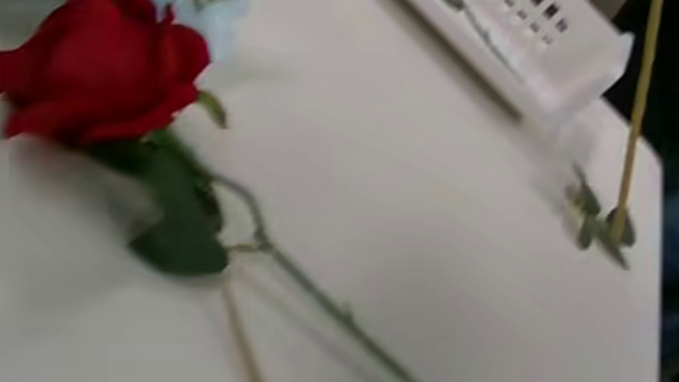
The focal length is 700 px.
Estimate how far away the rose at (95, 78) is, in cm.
30.5
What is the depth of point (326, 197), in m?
0.44
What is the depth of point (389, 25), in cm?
71.7
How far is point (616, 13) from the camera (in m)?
1.62
